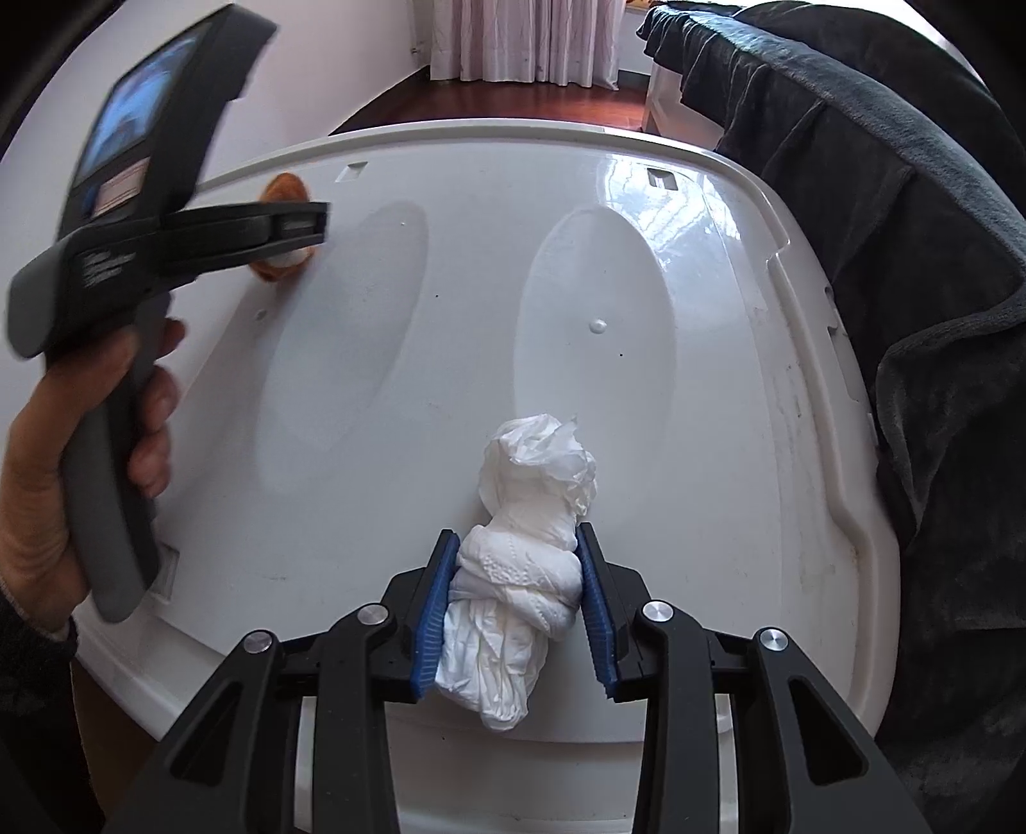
Input: xyz of the white tissue relative to the camera, in centimetres, axes x right, y down, z forward.
Output: -0.1, 3.5, 8.9
Input: in camera coordinates (x right, y down, z forward), what is the position of the white lid? use centimetres.
Output: -7.1, -1.7, 15.1
